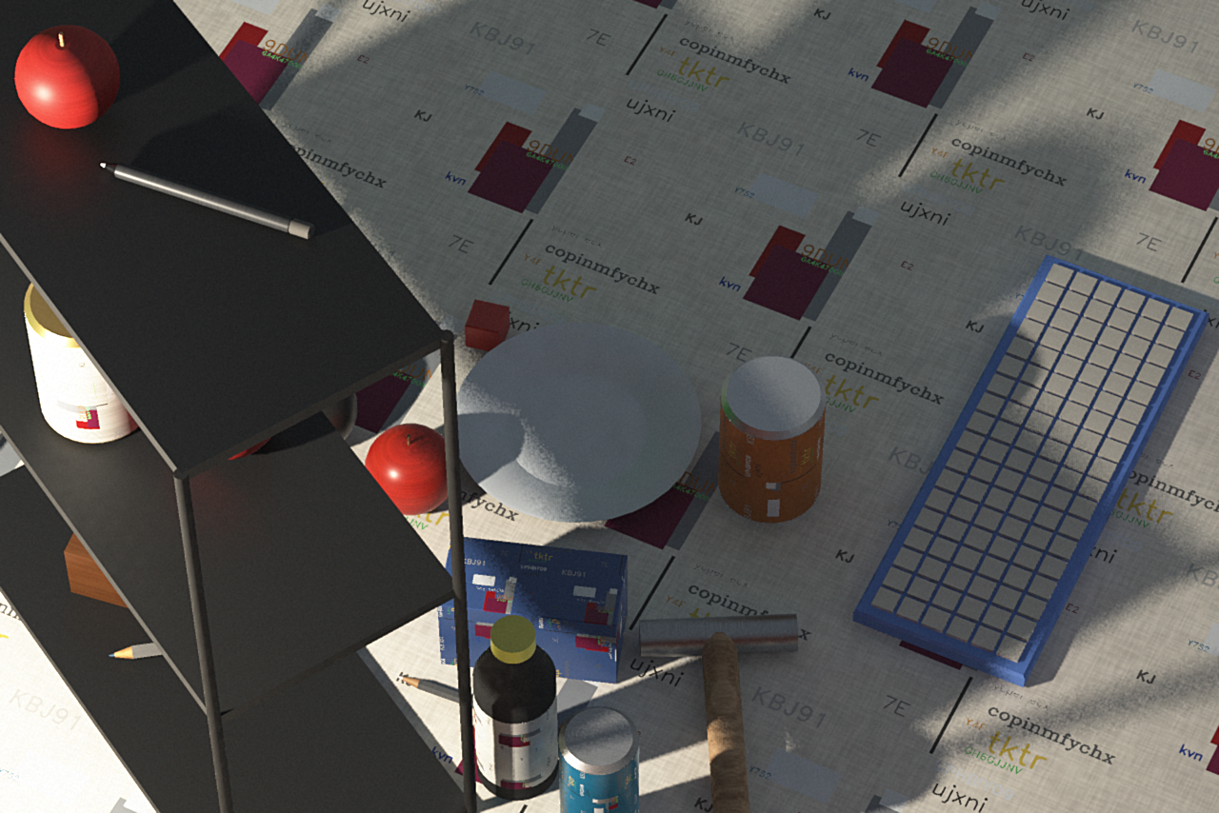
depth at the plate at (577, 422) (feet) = 10.4
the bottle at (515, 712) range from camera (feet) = 9.5
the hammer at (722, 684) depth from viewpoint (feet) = 9.9
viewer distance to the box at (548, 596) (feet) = 9.9
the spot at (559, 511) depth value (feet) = 10.2
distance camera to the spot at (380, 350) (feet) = 8.4
